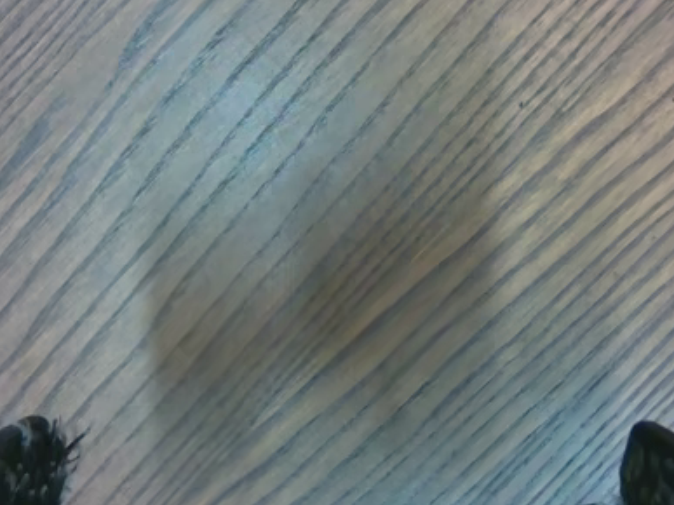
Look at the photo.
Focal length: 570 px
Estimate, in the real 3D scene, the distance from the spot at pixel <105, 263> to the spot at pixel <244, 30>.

about 8.8 cm

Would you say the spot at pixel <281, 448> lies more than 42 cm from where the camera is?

no

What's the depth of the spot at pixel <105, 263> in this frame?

about 18.6 cm

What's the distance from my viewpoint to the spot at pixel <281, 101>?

about 18.2 cm

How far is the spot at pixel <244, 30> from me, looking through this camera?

about 18.0 cm

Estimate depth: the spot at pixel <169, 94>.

about 18.1 cm

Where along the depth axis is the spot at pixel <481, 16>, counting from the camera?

about 18.0 cm

